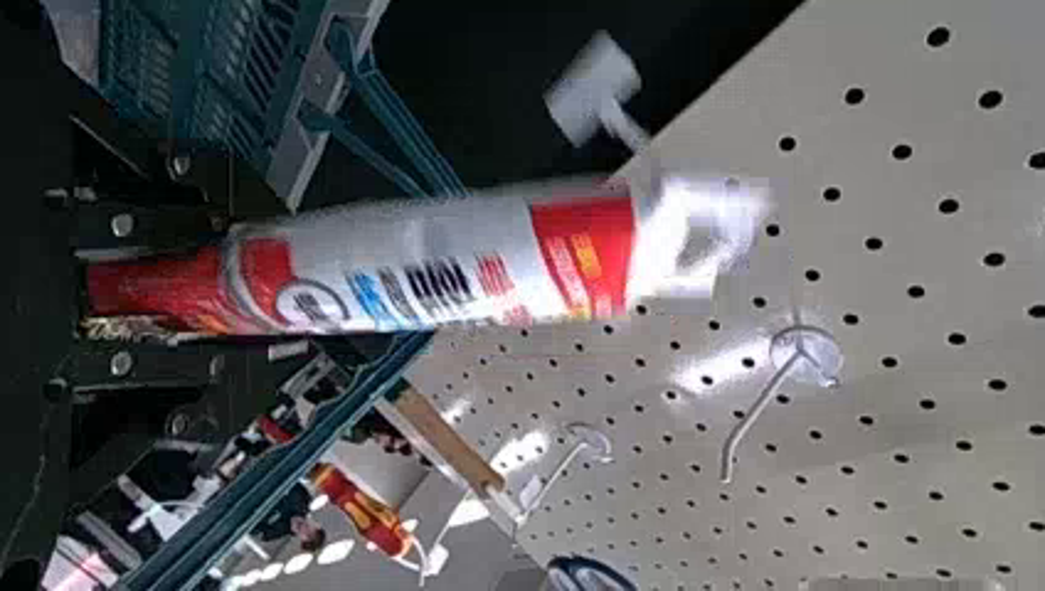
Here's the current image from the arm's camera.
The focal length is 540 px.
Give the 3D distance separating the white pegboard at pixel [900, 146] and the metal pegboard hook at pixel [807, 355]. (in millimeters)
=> about 110 millimetres
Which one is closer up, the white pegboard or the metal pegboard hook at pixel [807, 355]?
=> the white pegboard
